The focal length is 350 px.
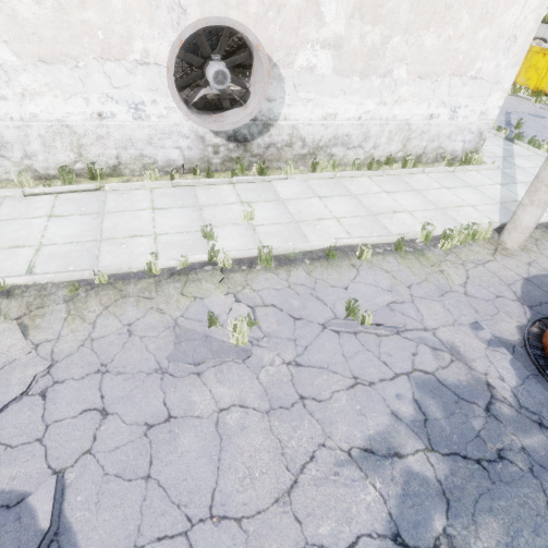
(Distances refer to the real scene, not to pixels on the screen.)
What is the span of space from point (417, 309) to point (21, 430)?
5714 millimetres

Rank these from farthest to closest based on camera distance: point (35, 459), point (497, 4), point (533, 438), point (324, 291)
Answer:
point (497, 4) > point (324, 291) > point (533, 438) > point (35, 459)

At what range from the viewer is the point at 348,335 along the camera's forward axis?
17.8 ft

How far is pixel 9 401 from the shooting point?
13.5ft

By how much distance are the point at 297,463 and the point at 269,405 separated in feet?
2.37

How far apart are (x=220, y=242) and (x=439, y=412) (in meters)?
4.58

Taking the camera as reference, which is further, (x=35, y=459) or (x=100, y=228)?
(x=100, y=228)

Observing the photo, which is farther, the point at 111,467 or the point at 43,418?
the point at 43,418

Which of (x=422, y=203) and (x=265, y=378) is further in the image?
(x=422, y=203)

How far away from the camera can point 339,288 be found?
6.13 m

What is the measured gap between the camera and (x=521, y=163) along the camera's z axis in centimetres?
1202

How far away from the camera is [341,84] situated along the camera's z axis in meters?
8.72

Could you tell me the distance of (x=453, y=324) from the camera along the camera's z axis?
19.0 feet

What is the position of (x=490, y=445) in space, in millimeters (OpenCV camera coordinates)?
(2608, 2041, 4326)

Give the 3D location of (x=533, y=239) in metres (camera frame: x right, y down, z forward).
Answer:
(6.08, -0.84, 8.14)

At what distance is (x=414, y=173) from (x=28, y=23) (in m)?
9.96

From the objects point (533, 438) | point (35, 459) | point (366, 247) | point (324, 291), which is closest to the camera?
point (35, 459)

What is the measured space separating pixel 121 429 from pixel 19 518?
106cm

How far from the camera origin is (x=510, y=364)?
528 centimetres

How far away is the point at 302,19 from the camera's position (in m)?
7.50

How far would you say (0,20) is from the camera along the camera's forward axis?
6096 millimetres

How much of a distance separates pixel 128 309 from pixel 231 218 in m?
3.08

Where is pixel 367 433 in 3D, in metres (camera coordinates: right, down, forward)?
(1.12, 1.89, 4.29)
